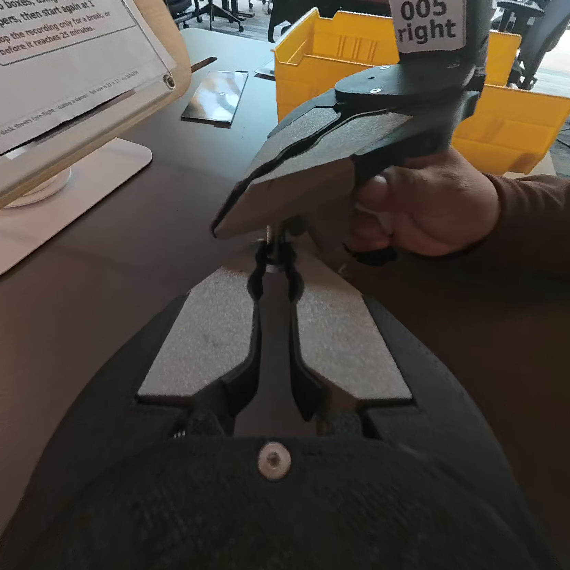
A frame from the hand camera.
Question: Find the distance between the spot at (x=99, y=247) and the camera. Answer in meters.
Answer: 0.24 meters

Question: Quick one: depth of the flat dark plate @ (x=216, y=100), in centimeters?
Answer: 41 centimeters

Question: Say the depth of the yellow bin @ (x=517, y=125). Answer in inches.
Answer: 10 inches

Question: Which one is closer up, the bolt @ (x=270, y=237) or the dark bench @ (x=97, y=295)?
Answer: The bolt

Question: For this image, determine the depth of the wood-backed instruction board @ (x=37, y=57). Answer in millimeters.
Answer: 170 millimeters

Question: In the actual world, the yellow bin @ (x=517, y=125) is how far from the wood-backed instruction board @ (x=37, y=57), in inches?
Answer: 16 inches

